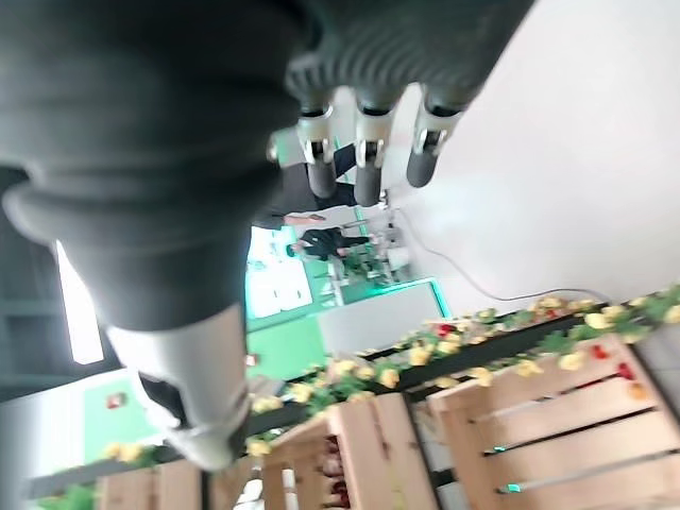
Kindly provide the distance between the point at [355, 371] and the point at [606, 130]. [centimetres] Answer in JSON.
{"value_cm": 106.1}
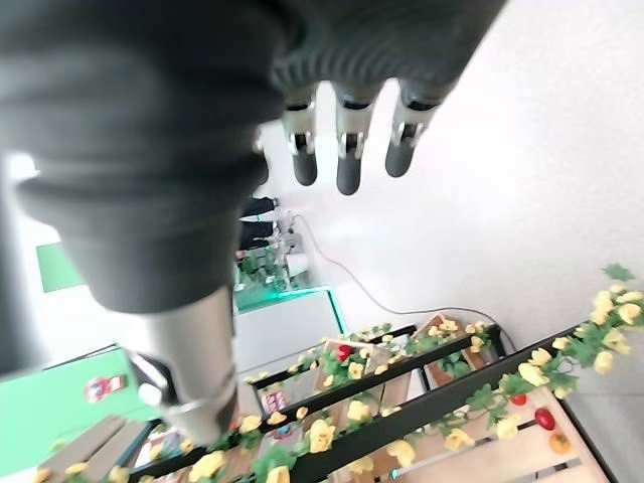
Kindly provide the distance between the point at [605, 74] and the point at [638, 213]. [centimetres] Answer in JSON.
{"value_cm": 31.7}
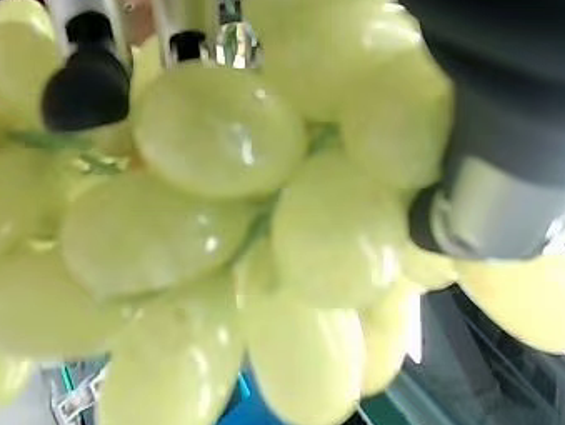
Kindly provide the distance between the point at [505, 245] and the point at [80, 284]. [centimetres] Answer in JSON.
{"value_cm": 7.4}
